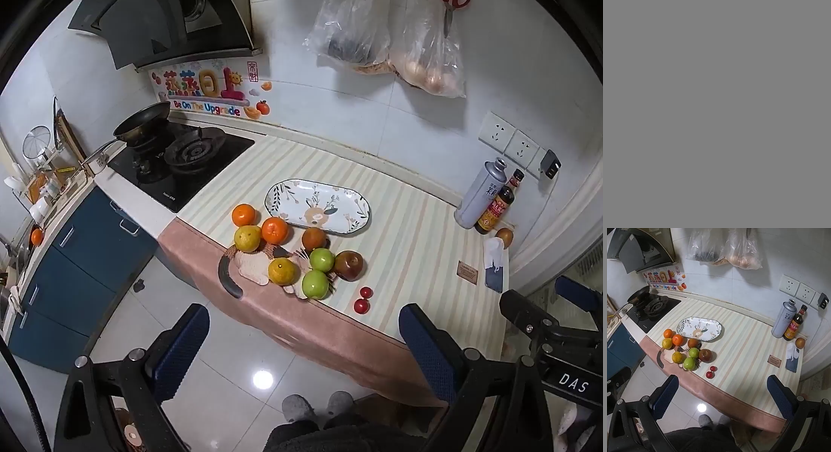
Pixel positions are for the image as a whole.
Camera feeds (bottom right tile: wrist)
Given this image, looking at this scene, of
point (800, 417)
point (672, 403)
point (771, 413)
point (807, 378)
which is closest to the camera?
point (800, 417)

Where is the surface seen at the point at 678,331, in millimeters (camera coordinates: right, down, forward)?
(-245, -50, 609)

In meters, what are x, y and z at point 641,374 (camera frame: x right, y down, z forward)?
(-1.230, 0.512, 1.273)

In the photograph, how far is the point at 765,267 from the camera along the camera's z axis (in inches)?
15.14

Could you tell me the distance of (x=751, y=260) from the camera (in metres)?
0.330

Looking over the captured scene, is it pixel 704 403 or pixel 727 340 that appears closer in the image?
pixel 727 340

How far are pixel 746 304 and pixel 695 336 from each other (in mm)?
371

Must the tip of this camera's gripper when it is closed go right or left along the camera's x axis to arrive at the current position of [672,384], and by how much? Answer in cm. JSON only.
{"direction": "left", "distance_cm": 5.5}

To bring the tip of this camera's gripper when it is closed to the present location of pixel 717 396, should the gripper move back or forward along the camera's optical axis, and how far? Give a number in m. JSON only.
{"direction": "forward", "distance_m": 0.288}

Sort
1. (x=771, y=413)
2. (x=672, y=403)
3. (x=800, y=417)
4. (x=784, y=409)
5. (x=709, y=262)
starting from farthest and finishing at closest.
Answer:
(x=672, y=403) > (x=709, y=262) > (x=771, y=413) > (x=784, y=409) > (x=800, y=417)

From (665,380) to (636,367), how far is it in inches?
25.75

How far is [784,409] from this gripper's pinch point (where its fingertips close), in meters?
0.082

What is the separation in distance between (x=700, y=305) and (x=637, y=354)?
1.328m

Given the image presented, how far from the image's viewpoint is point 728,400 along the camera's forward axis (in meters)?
0.404

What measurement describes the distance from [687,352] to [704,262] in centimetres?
55.5

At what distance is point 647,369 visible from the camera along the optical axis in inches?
52.00

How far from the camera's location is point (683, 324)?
2.154ft

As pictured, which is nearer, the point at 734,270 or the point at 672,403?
the point at 734,270

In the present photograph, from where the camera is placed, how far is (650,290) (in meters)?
1.121

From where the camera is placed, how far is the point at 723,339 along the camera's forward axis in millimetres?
586

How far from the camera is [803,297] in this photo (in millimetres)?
370

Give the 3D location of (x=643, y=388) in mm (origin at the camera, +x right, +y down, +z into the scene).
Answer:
(-1114, 688, 1144)

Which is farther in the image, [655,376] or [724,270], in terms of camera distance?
[655,376]

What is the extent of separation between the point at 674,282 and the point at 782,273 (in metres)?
0.859

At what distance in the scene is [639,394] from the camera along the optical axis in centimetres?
108.9

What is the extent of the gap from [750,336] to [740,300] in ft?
0.775

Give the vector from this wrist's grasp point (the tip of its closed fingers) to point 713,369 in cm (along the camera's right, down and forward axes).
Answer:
(-3.0, 9.3, 34.8)
